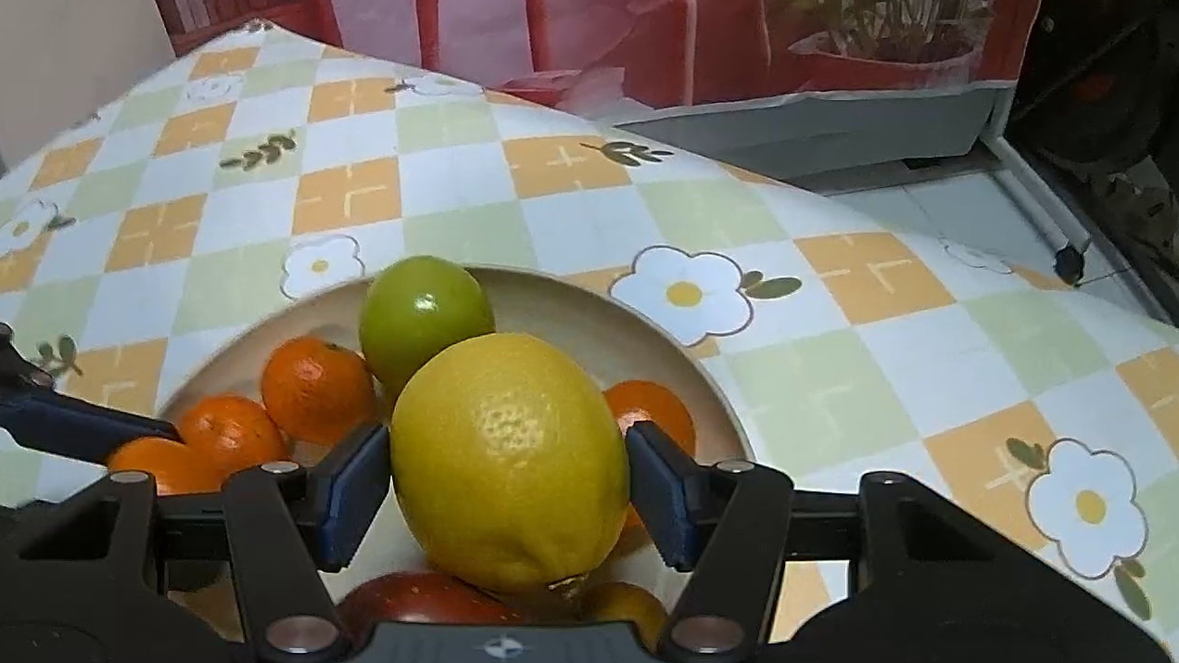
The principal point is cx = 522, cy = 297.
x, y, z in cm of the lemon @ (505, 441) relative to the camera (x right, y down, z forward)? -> 0.0, 3.1, 12.1
